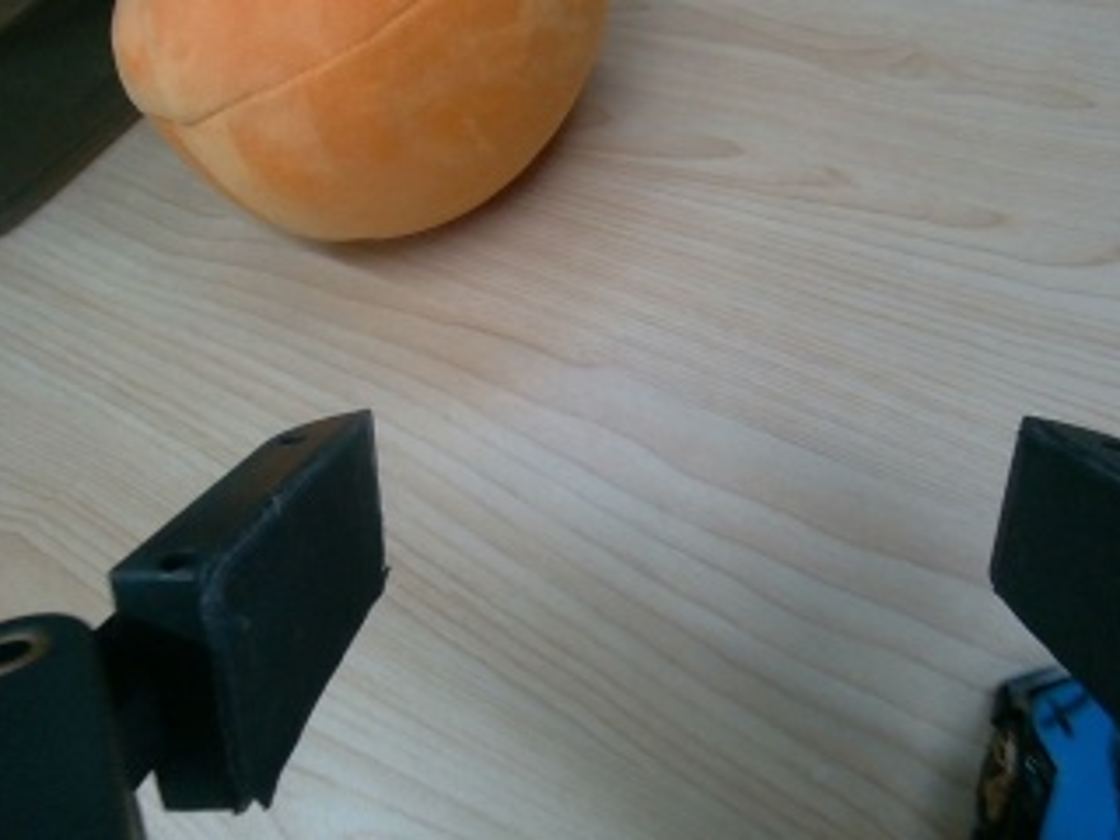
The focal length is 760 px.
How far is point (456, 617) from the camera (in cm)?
18.6
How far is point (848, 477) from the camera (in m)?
0.189
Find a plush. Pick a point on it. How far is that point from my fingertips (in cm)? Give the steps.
Where the fingertips would meet: pixel (671, 463), depth ≈ 11.2 cm
Plush: pixel (362, 106), depth ≈ 18.5 cm
Forward = object depth - fingertip depth = 18.5 - 11.2 = 7.3 cm
Right of the fingertips ≈ -7.0 cm
Down from the fingertips ≈ -8.3 cm
Total distance = √(forward² + right² + down²) = √(7.3² + (-7.0)² + (-8.3)²) = 13.1 cm
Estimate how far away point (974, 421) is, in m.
0.192
